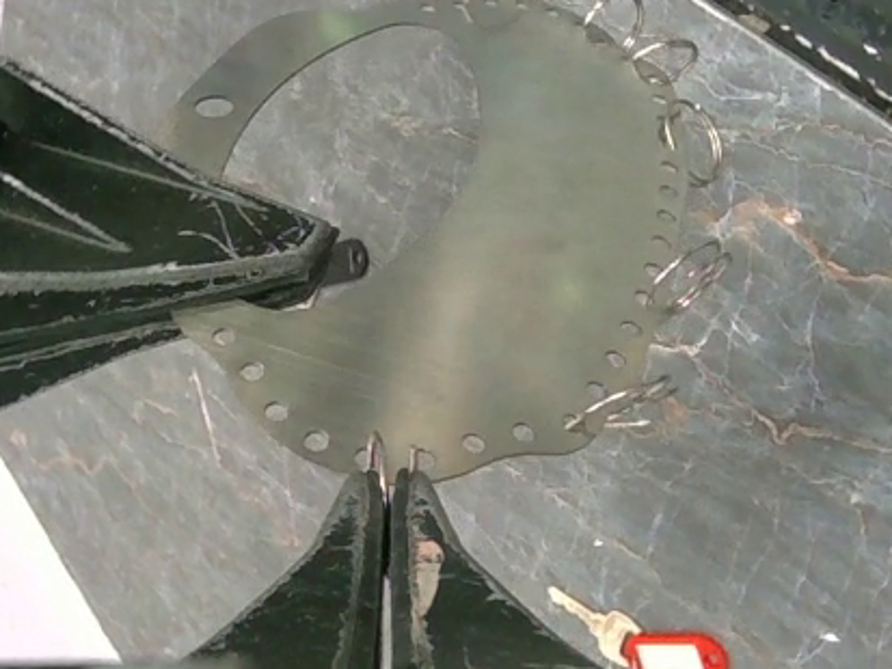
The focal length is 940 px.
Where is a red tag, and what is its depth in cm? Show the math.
Position in the image: (672, 654)
Endpoints: (625, 657), (728, 657)
Span in pixels = 728 - 625 = 103 px
Real span ≈ 4.6 cm
Distance from the camera = focal length × real span / span in pixels = 940 × 4.6 / 103 = 42.0 cm
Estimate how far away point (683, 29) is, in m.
0.35
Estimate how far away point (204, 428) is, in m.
0.65
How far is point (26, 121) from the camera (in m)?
0.19
